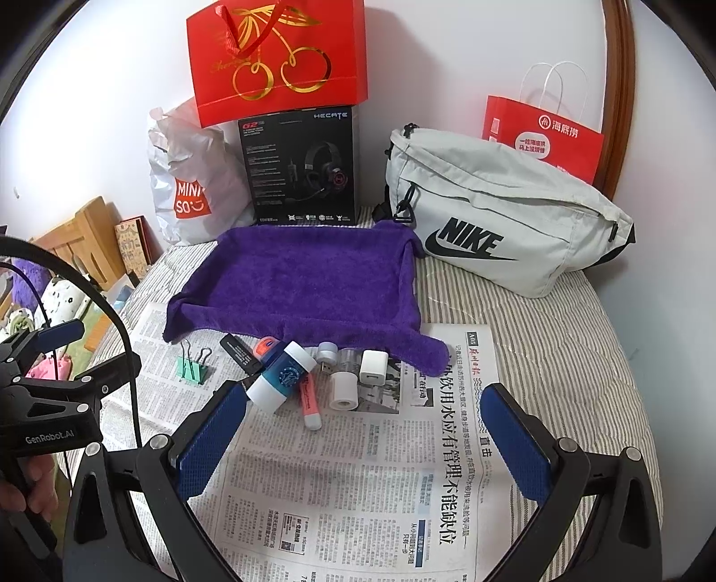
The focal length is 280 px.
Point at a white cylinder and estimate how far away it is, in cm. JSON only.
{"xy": [344, 383], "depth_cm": 26.6}
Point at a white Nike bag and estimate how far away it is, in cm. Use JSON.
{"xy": [488, 209], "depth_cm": 34.4}
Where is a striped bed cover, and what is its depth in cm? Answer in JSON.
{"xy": [563, 364], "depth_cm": 29.2}
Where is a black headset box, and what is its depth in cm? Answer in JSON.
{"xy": [299, 156], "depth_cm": 42.8}
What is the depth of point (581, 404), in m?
0.249
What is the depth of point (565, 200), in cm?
27.2
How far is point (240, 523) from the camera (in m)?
0.176
